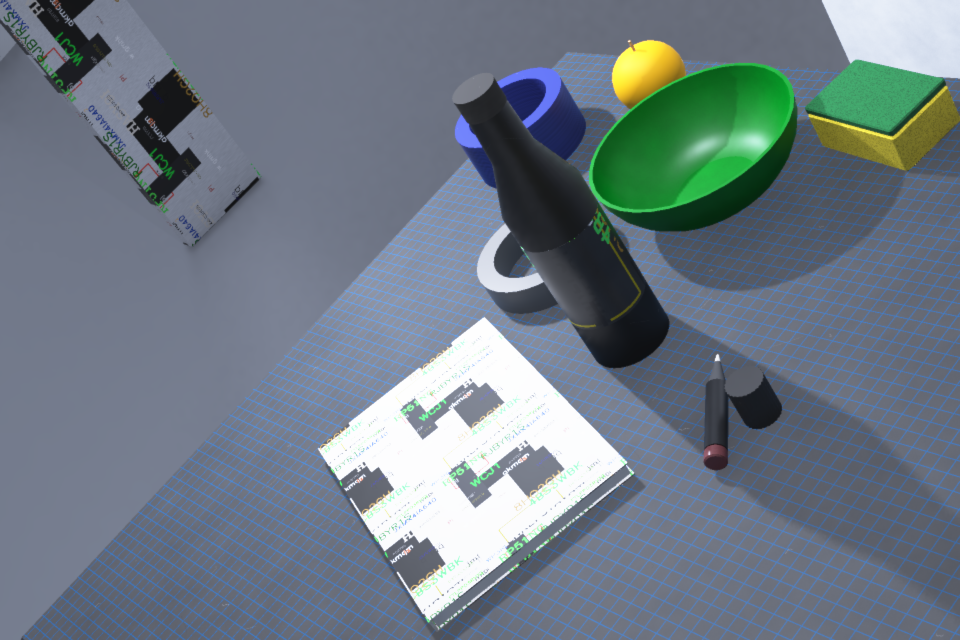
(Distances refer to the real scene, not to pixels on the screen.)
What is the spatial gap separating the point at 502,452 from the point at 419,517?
7.2 cm

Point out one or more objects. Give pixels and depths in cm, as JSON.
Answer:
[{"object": "cap", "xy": [753, 397], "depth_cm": 93.3}, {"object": "book", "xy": [470, 470], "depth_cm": 104.6}]

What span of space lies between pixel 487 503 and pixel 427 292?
0.290 meters

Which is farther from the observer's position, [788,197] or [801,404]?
[788,197]

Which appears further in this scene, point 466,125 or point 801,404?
point 466,125

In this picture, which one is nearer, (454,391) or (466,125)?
(454,391)

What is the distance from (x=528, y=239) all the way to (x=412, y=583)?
0.781 feet

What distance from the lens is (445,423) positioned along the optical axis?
1098 mm

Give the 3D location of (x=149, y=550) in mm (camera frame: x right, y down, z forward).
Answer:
(-260, 182, 1195)

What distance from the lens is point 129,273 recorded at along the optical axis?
133.71 inches

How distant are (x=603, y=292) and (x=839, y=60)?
1.699 meters

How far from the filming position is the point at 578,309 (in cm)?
103.1

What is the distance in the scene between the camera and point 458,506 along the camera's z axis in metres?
1.025

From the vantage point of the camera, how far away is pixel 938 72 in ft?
5.325

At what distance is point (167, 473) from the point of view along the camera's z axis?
272.2 cm

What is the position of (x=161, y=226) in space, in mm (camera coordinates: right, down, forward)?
(-733, -215, 3489)

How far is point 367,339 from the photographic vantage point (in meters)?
1.254

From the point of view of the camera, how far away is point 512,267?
1.220 metres
